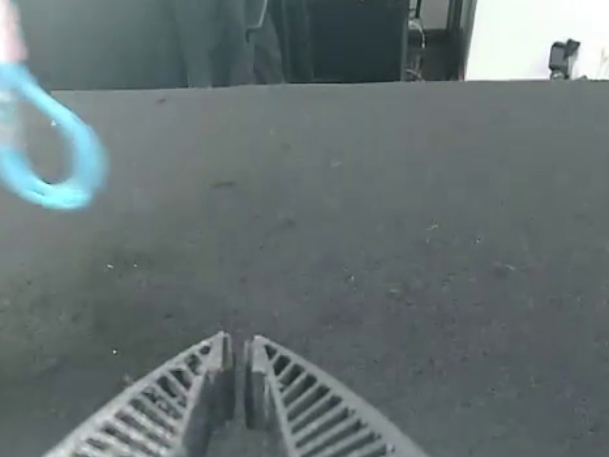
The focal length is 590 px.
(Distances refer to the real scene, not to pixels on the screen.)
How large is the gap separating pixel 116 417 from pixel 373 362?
17.1cm

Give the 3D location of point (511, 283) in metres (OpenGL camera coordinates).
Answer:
(0.099, -0.027, -0.283)

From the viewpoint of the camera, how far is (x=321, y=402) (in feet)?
0.345

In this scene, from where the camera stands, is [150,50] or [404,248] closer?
[404,248]

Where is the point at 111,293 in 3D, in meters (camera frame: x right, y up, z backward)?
(-0.100, -0.034, -0.302)

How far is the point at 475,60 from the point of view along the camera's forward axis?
5.442 ft

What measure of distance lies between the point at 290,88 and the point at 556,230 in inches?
8.74

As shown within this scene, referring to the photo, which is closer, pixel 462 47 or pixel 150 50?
pixel 150 50

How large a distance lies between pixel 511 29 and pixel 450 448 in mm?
1535

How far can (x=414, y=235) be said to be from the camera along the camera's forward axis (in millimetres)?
314

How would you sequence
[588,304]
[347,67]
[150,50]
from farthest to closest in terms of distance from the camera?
1. [347,67]
2. [150,50]
3. [588,304]

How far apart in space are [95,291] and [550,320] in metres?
0.223

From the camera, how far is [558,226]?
1.014 ft

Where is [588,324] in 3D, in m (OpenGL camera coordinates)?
(0.126, -0.043, -0.263)

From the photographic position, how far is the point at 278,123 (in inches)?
16.10

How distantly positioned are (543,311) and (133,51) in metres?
0.700

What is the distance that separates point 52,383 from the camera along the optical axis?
0.264m

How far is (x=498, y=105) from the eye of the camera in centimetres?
39.9

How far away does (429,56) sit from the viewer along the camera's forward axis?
176.3cm

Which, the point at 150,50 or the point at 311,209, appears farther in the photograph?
the point at 150,50

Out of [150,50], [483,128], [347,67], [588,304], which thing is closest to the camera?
[588,304]

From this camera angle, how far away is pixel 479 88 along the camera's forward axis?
16.42 inches

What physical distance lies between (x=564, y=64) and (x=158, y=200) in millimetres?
1411
